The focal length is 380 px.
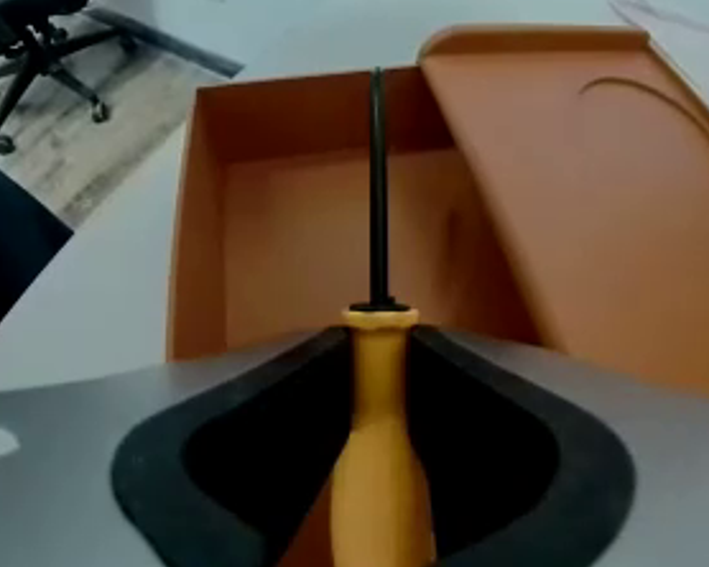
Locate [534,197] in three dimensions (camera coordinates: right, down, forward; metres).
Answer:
(0.061, -0.026, 0.120)

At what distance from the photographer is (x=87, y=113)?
40.45 inches

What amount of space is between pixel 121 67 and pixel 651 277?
5.003 feet

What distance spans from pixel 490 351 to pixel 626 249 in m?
0.06

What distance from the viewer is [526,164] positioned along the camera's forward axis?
0.12m

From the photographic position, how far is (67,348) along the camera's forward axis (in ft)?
0.54

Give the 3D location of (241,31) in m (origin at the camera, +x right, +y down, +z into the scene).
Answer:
(-0.342, -0.681, 0.900)

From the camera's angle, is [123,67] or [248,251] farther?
[123,67]

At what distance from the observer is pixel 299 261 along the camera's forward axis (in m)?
0.18

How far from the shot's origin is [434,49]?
0.14 m

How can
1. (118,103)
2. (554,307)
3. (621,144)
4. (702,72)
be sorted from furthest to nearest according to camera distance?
(118,103) > (702,72) > (621,144) > (554,307)

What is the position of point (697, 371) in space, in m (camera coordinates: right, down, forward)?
(0.103, 0.036, 0.100)

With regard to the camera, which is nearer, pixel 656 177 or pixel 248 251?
pixel 656 177

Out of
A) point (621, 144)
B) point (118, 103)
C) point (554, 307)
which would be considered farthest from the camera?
point (118, 103)

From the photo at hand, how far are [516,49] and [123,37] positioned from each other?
1.49 meters

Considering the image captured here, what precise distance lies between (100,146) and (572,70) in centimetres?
125.3

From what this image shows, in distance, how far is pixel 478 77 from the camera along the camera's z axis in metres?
0.14

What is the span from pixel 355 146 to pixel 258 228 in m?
0.07

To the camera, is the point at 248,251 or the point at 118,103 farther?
the point at 118,103

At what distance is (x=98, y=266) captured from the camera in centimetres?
17.9

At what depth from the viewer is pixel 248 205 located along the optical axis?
0.621ft

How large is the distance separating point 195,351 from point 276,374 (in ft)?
0.17

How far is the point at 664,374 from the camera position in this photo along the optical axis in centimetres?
10.0
